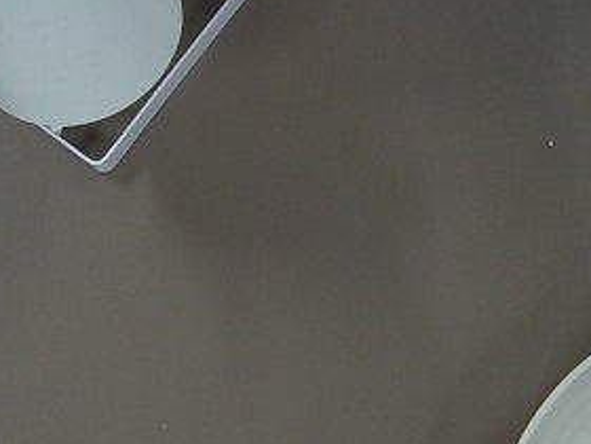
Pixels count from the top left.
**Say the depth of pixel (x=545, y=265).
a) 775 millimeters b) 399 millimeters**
b)

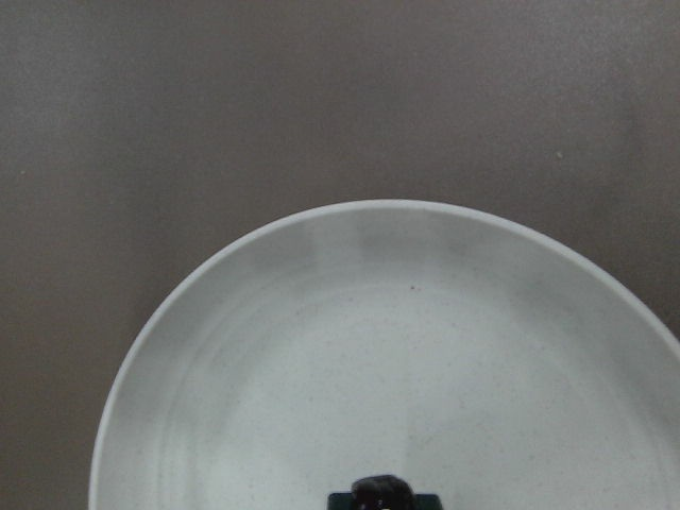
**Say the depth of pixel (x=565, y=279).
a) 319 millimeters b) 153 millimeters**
b)

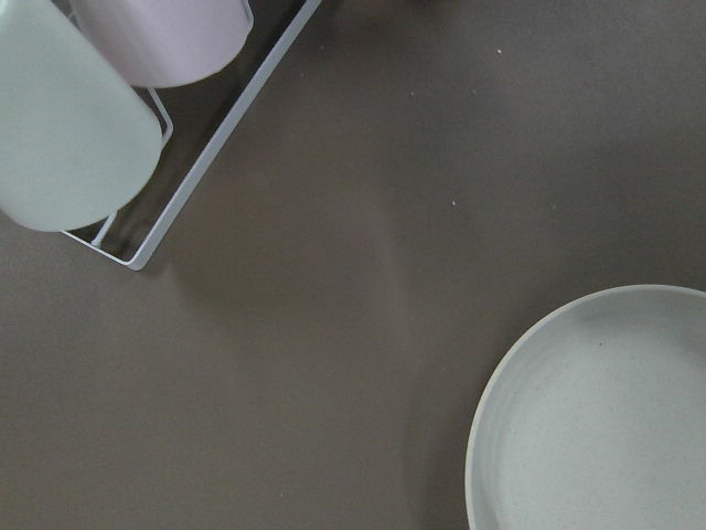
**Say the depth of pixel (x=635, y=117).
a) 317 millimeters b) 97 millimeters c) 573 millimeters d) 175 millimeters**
a)

